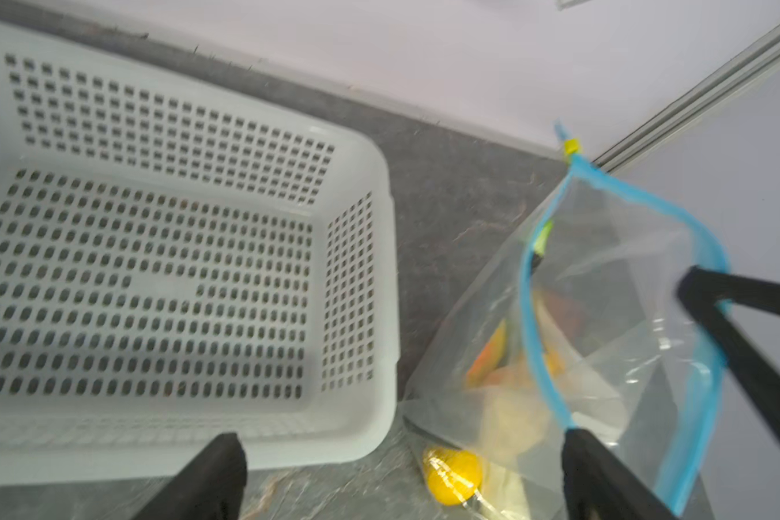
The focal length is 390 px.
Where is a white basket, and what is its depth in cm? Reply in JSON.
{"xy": [389, 284], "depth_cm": 32.9}
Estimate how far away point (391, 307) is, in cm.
32.1
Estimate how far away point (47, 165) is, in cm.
34.4
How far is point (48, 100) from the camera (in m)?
0.315
